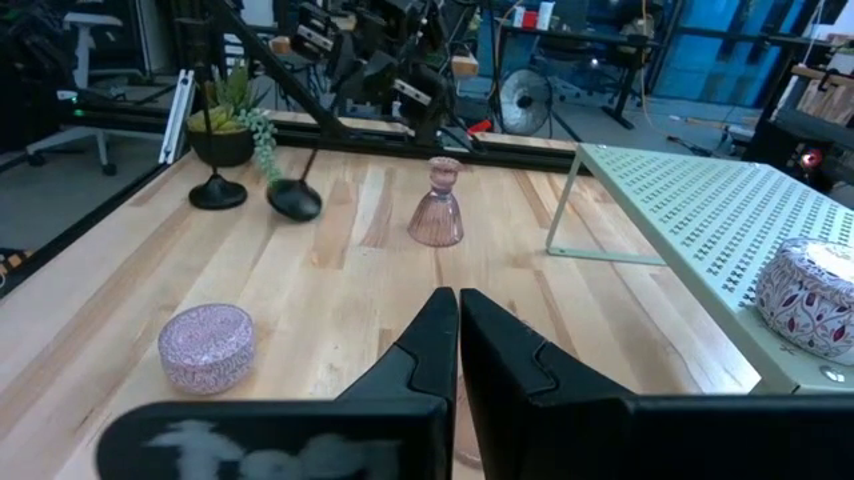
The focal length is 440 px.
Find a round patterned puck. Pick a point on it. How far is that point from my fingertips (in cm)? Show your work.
Where the fingertips would meet: at (468, 314), depth ≈ 10.9 cm
Round patterned puck: at (206, 342), depth ≈ 29.7 cm
Ahead = object depth − fingertip depth = 29.7 − 10.9 = 18.8 cm
Right of the fingertips ≈ -16.2 cm
Down from the fingertips ≈ 5.1 cm
Distance = √(ahead² + right² + down²) = √(18.8² + (-16.2)² + 5.1²) = 25.3 cm
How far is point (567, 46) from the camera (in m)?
3.65
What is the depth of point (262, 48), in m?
0.64
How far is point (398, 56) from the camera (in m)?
0.47
